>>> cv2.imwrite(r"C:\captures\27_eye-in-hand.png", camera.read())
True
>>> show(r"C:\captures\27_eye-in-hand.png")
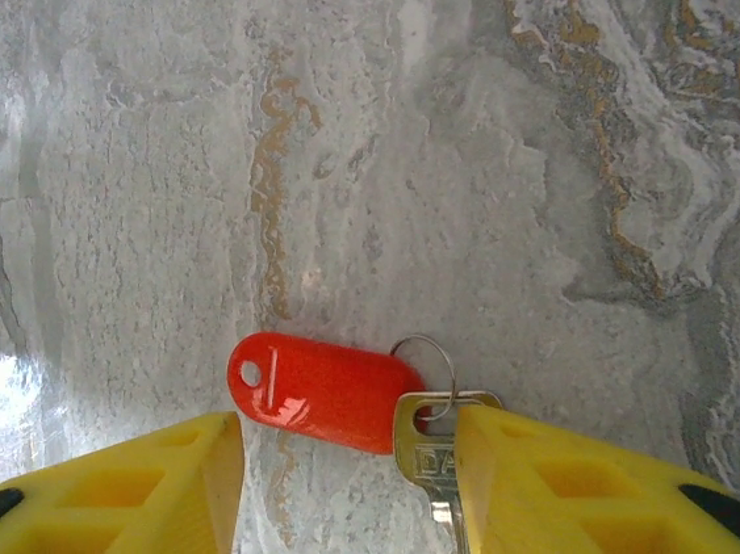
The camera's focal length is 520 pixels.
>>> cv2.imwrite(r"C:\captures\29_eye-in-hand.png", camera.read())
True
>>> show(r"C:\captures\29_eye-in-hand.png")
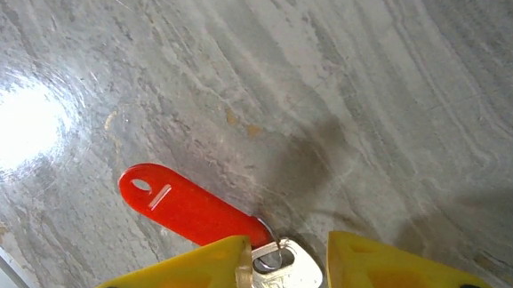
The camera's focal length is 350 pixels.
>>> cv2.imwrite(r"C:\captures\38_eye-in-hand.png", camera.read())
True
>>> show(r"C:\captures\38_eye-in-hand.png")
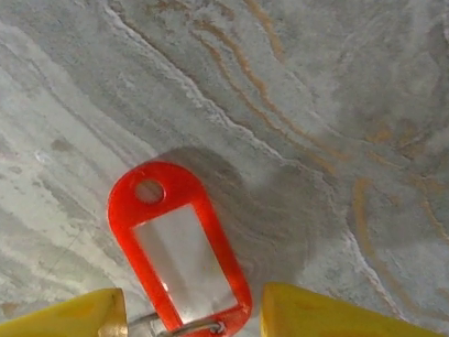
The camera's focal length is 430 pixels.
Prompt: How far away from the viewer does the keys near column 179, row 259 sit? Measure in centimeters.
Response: 9.6 centimetres

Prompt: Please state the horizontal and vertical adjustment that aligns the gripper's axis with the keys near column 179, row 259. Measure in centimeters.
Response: 0.3 centimetres to the left; 0.7 centimetres up

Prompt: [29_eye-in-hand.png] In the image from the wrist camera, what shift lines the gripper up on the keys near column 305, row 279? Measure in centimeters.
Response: 0.5 centimetres to the right; 1.8 centimetres down

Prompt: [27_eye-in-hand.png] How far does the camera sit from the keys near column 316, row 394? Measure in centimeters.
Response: 11.4 centimetres

